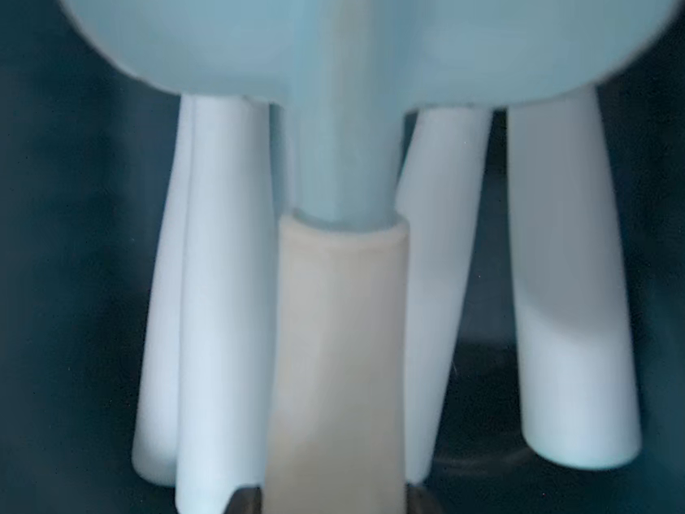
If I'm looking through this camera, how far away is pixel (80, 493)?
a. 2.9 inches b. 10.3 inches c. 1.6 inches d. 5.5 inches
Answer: d. 5.5 inches
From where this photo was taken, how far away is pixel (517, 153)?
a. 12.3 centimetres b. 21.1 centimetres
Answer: a. 12.3 centimetres
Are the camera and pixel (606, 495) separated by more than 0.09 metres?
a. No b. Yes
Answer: b. Yes
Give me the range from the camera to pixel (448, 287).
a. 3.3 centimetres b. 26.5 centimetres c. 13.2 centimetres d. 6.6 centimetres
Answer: c. 13.2 centimetres
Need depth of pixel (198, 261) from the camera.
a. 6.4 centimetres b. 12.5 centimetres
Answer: b. 12.5 centimetres
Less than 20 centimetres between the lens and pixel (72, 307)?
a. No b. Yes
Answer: b. Yes
